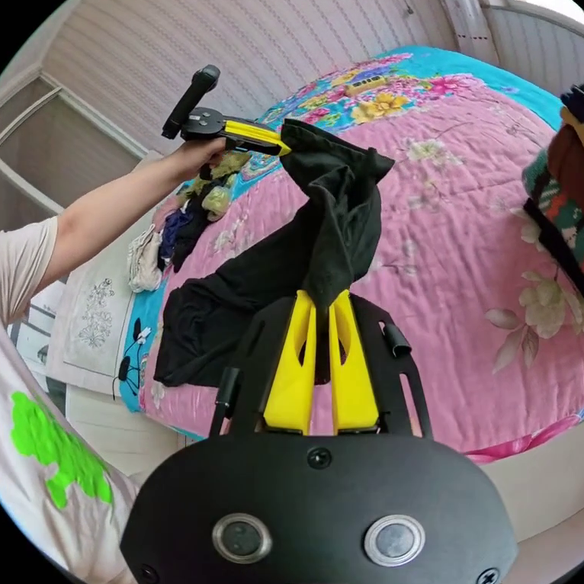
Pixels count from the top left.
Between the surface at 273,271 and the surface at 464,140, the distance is 64 cm.
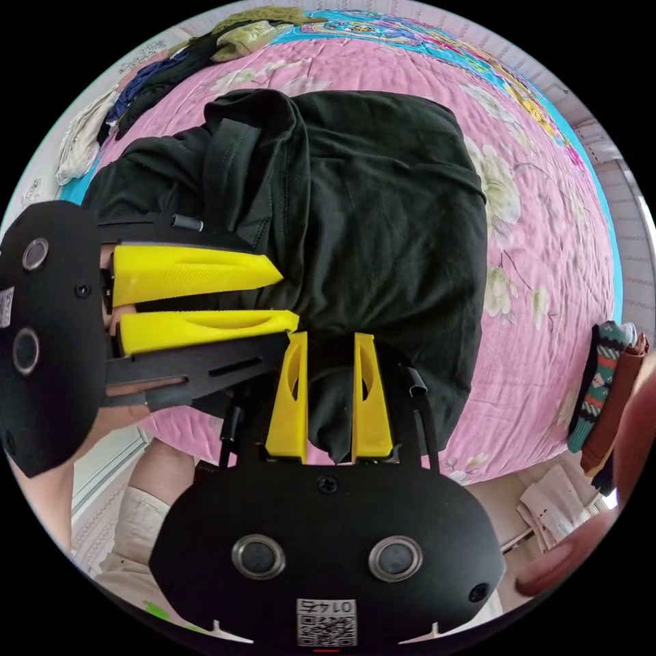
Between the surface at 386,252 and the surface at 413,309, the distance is 6 cm.
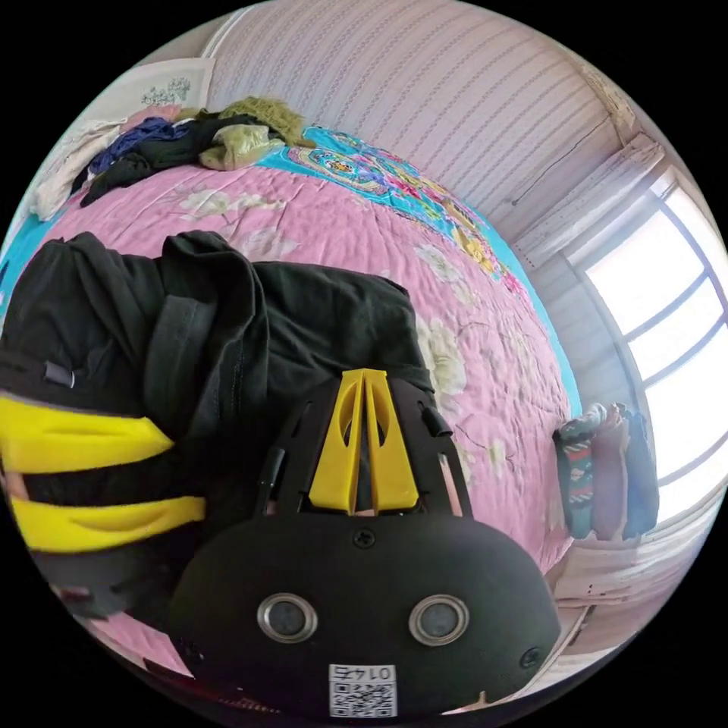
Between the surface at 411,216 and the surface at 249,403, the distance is 69 cm.
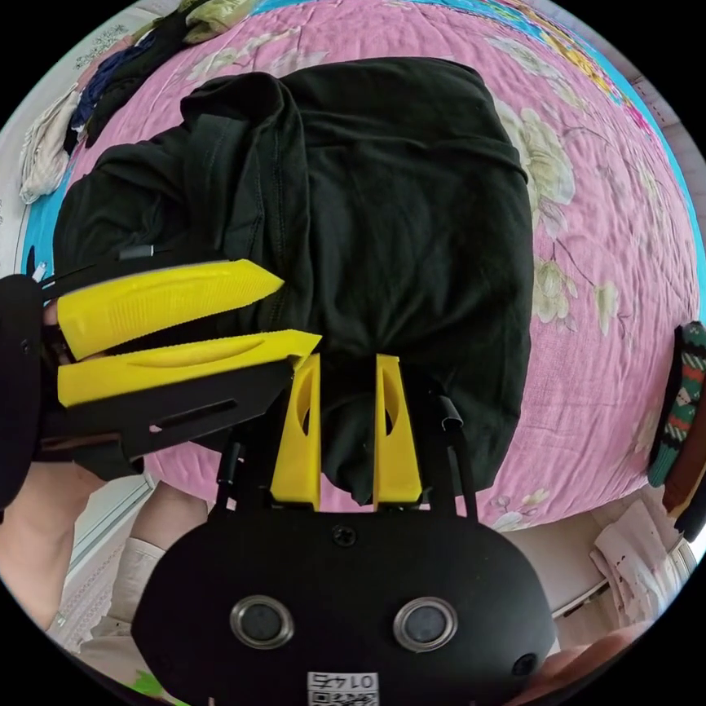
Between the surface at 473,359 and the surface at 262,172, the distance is 22 cm.
